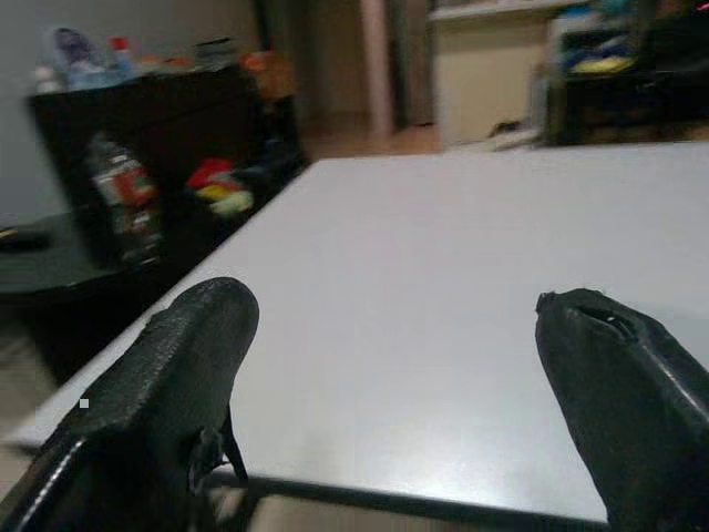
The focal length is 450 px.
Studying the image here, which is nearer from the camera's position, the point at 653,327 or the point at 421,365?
the point at 653,327

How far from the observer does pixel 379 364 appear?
1.024ft

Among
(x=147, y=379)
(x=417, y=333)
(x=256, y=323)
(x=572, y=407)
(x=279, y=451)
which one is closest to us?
(x=147, y=379)

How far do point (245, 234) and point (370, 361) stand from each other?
0.310m

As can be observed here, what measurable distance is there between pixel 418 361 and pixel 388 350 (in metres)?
0.025

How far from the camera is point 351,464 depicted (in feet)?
0.801

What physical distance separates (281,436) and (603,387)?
221 mm

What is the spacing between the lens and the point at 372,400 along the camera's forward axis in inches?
11.12

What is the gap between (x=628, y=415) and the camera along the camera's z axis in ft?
0.232

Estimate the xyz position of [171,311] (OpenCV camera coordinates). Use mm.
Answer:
(-34, 8, 80)

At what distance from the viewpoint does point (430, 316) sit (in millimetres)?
359

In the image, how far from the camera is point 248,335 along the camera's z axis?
0.336 feet

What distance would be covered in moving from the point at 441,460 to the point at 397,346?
0.101m

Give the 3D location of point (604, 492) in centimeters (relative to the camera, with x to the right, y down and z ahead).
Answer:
(4.2, 3.9, 7.7)

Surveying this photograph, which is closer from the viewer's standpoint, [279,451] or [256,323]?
[256,323]

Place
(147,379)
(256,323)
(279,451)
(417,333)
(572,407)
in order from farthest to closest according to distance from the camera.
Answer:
(417,333)
(279,451)
(256,323)
(572,407)
(147,379)

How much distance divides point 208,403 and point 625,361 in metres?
0.069

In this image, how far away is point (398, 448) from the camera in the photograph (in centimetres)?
25.0

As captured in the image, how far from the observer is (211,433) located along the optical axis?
7.8 centimetres

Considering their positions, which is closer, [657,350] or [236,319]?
[657,350]

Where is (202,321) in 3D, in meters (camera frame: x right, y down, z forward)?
(-0.027, 0.009, 0.077)

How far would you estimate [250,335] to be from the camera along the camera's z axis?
10.5cm
